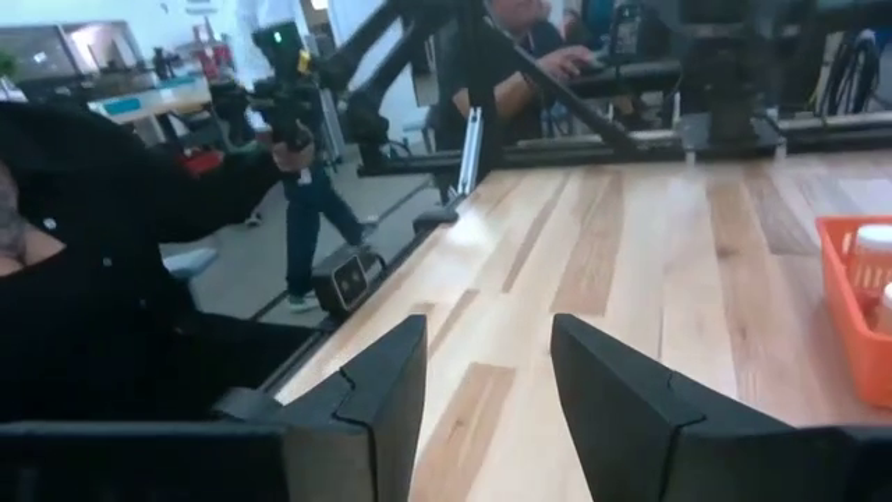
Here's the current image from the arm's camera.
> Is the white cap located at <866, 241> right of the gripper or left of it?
Right.
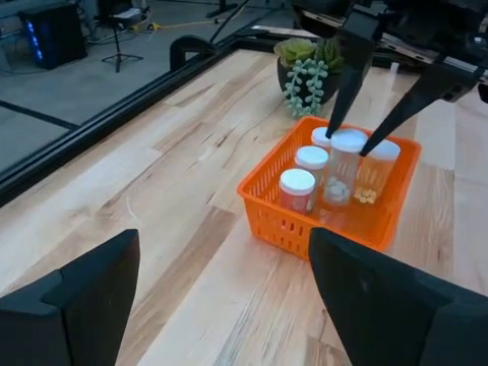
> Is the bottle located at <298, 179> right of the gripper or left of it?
Right.
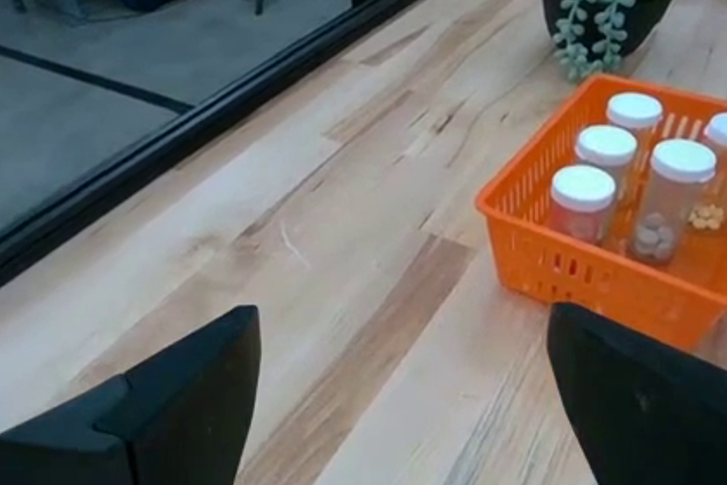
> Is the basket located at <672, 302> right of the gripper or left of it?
Right.
